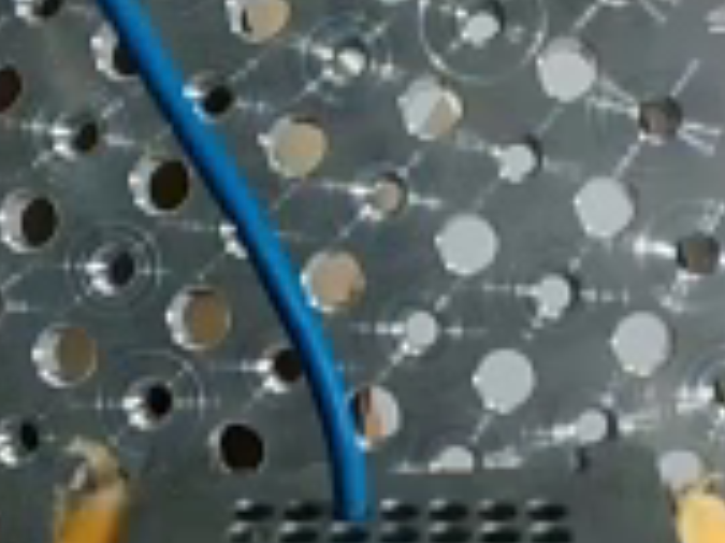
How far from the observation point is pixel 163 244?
23.0cm

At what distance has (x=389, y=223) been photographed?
0.749ft

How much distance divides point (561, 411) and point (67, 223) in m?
0.07

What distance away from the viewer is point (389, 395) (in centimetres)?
22.8

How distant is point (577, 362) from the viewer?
22.6 cm

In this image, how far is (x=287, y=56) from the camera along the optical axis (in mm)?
230

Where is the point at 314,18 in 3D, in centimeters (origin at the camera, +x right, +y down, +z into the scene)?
(-0.7, -3.6, 23.0)

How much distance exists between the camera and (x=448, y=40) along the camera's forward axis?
228 millimetres

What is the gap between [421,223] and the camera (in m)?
0.23

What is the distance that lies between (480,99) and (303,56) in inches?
1.02

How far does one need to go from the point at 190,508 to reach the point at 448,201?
117mm

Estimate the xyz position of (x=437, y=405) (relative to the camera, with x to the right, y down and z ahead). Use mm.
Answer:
(11, 19, 227)

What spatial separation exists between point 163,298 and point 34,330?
0.02 metres

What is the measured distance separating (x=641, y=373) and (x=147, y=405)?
7.0cm

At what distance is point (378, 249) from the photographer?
228mm

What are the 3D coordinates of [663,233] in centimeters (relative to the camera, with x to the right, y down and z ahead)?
(4.2, -0.5, 22.6)

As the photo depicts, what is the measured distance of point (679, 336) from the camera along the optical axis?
22.5 centimetres

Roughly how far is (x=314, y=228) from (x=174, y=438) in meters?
0.04
